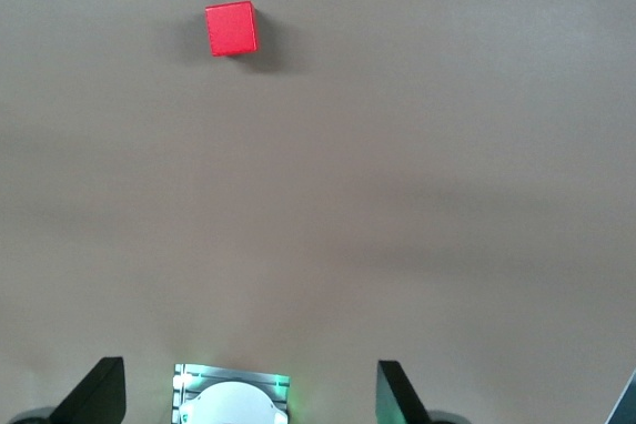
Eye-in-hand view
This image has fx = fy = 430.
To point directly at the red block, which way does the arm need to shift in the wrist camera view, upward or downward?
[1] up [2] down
1
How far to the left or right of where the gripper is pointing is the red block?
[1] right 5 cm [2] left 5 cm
2
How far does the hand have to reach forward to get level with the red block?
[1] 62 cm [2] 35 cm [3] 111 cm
2
